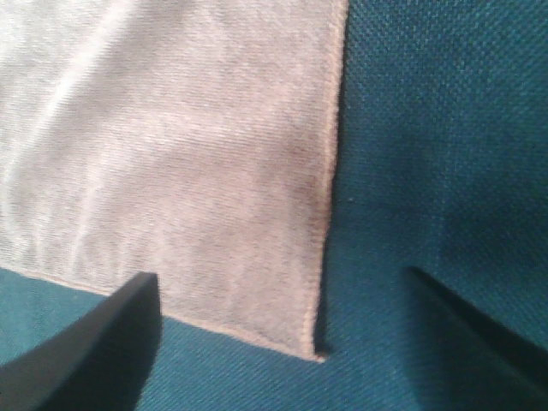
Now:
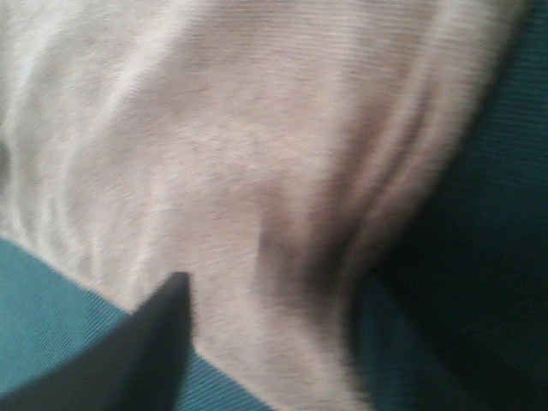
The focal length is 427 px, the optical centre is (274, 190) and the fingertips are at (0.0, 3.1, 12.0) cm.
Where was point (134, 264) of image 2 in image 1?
[74, 243]
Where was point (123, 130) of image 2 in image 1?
[60, 131]
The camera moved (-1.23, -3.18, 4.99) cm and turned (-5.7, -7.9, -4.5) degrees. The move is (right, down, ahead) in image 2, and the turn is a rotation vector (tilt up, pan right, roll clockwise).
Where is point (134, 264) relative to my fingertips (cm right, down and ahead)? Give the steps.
Same point in image 1: (74, 243)
Lens distortion: small
Corrected for the turn = (74, 243) rotated by (5.7, 7.9, 4.5) degrees = (141, 186)
Shift in y = 186 − 264 = -78 px
Pixels from centre = 186 − 190 = -4 px
Depth = (focal length × move down − pixels from centre × move ahead) / shift = (427 × (-3.18) − (-4) × 4.99) / (-78) = (-1357.86 − (-19.96)) / (-78) = -1337.9 / (-78) = 17.2 cm
Right of the camera = (x − centre x) × depth / focal length = (134 − 274) × 17.2 / 427 = -5.6 cm
Down from the camera = (y − centre y) × depth / focal length = (264 − 190) × 17.2 / 427 = 3.0 cm
From the fingertips = (right, down, depth) − fingertips = (-5.6, 3.0, 17.2) − (0.0, 3.1, 12.0) = (-5.6, -0.1, 5.2) cm
Would the fingertips close on that exact spot? no
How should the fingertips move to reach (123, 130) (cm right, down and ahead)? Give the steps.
Same point in image 1: (60, 131)
Lens distortion: small
Corrected for the turn = (60, 131) rotated by (5.7, 7.9, 4.5) degrees = (132, 78)
Shift in y = 78 − 130 = -52 px
Pixels from centre = 78 − 190 = -112 px
Depth = (focal length × move down − pixels from centre × move ahead) / shift = (427 × (-3.18) − (-112) × 4.99) / (-52) = (-1357.86 − (-558.88)) / (-52) = -798.98 / (-52) = 15.4 cm
Right of the camera = (x − centre x) × depth / focal length = (123 − 274) × 15.4 / 427 = -5.4 cm
Down from the camera = (y − centre y) × depth / focal length = (130 − 190) × 15.4 / 427 = -2.2 cm
From the fingertips = (right, down, depth) − fingertips = (-5.4, -2.2, 15.4) − (0.0, 3.1, 12.0) = (-5.4, -5.3, 3.4) cm
Would the fingertips close on that exact spot? no
